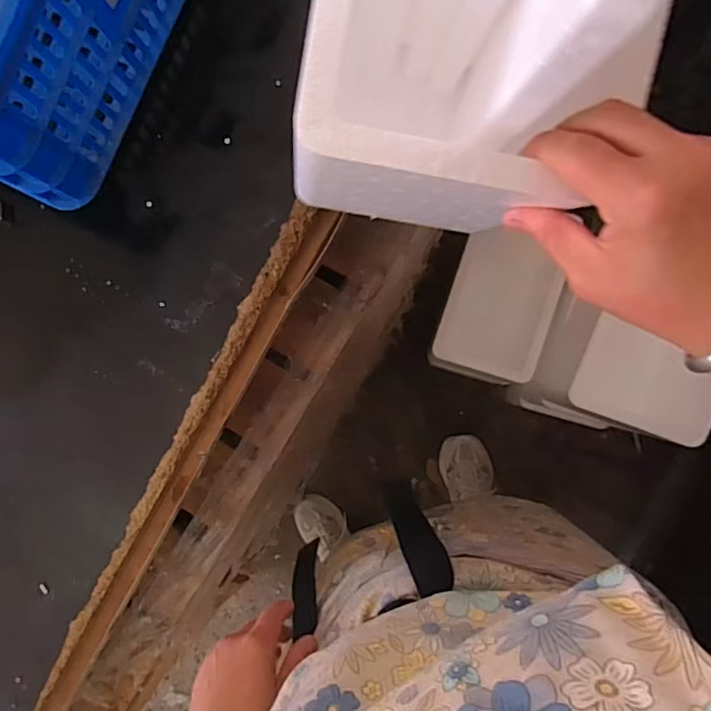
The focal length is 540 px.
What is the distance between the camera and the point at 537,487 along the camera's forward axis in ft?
4.05

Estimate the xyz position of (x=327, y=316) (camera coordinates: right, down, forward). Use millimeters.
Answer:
(-37, -45, 622)

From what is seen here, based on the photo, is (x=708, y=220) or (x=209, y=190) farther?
(x=209, y=190)

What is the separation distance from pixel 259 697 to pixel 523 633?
0.22 metres

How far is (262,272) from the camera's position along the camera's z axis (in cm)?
49.8

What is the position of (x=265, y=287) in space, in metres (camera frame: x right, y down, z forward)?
(-0.088, -0.064, 0.500)

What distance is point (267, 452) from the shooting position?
0.62 metres

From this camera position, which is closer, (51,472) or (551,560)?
(551,560)

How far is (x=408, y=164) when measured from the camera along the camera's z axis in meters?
0.28

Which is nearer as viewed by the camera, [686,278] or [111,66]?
[686,278]

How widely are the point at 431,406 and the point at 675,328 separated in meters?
1.01

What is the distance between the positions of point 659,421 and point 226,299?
588 millimetres

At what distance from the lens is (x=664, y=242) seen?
25.4 centimetres

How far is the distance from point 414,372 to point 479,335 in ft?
1.17

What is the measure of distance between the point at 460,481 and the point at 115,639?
0.77 meters

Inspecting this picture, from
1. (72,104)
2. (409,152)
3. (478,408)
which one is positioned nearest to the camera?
(409,152)

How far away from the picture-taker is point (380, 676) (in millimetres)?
307

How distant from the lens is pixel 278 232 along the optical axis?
49.7 centimetres

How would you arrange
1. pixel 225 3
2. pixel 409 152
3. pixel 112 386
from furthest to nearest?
pixel 225 3 > pixel 112 386 > pixel 409 152

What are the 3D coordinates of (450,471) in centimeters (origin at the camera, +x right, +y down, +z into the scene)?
(19.4, 25.2, 121.2)

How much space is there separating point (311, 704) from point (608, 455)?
1125 mm

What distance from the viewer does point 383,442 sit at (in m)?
1.29

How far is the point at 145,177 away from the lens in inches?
19.91
